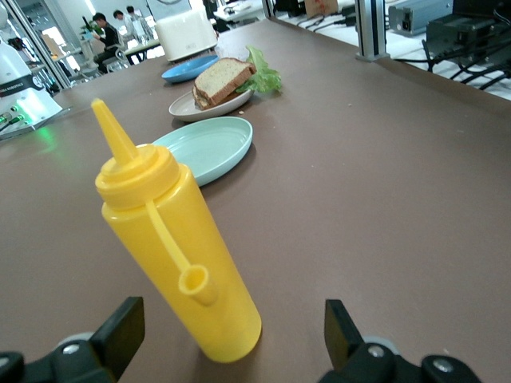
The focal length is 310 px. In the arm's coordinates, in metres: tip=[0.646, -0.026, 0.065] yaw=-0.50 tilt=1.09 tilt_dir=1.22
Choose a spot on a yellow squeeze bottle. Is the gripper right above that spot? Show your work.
Yellow squeeze bottle: pixel (155, 209)
Going straight down, the gripper lands at: (271, 365)
Error right in the picture ≈ -0.015 m
Error up in the picture ≈ 0.007 m
Picture right, in the arm's axes = (cos(yaw), sin(yaw)) = (cos(-0.50), sin(-0.50)) = (0.878, -0.479)
Picture up, in the arm's axes = (-sin(yaw), cos(yaw)) = (0.479, 0.878)
Move = error right * picture right + error up * picture up = -0.015 * (0.878, -0.479) + 0.007 * (0.479, 0.878) = (-0.010, 0.013) m
Target = tip + move = (0.646, -0.026) + (-0.010, 0.013) = (0.636, -0.013) m
Distance to move = sqrt((-0.010)^2 + 0.013^2) = 0.016 m
Lined up (within 0.02 m)? 0.016 < 0.02, so yes
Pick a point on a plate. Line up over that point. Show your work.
Plate: pixel (210, 145)
Going straight down, the gripper lands at: (271, 365)
Error right in the picture ≈ -0.078 m
Error up in the picture ≈ 0.345 m
Picture right, in the arm's axes = (cos(yaw), sin(yaw)) = (cos(-0.50), sin(-0.50)) = (0.878, -0.479)
Picture up, in the arm's axes = (-sin(yaw), cos(yaw)) = (0.479, 0.878)
Move = error right * picture right + error up * picture up = -0.078 * (0.878, -0.479) + 0.345 * (0.479, 0.878) = (0.097, 0.340) m
Target = tip + move = (0.646, -0.026) + (0.097, 0.340) = (0.743, 0.314) m
Distance to move = sqrt(0.097^2 + 0.340^2) = 0.354 m
Lined up already (within 0.02 m)? 0.354 >= 0.02, so no
